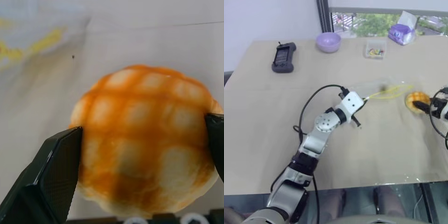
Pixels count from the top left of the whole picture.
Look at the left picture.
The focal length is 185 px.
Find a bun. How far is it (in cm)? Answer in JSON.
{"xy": [142, 139], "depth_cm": 7.9}
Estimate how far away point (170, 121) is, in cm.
8.2
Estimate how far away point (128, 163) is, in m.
0.077
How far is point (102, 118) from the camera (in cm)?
8.8
